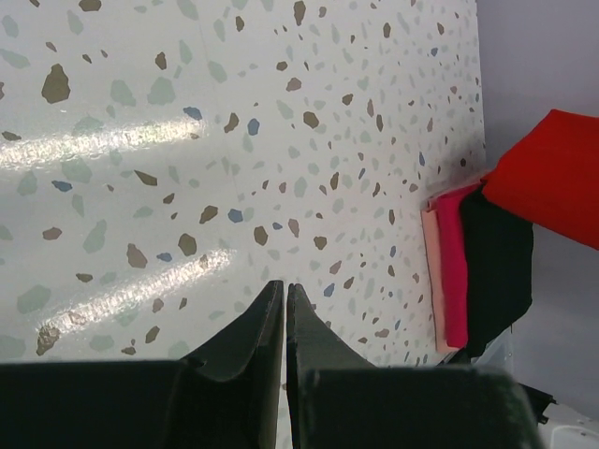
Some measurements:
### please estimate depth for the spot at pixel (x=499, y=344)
72.6 centimetres

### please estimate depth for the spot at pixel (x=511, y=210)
46.9 centimetres

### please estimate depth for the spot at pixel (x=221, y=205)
31.1 centimetres

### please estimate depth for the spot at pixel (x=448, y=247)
49.9 centimetres

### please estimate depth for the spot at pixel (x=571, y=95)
56.6 centimetres

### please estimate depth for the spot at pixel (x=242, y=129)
32.0 centimetres

